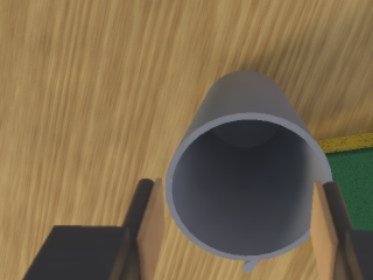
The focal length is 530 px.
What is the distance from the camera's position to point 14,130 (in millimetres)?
351

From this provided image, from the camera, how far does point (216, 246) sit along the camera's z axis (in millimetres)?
251

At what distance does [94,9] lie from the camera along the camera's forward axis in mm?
318

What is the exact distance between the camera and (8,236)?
383 millimetres

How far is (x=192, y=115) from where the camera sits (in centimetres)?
33.7

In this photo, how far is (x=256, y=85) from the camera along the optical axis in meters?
0.279

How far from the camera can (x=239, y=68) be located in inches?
12.71
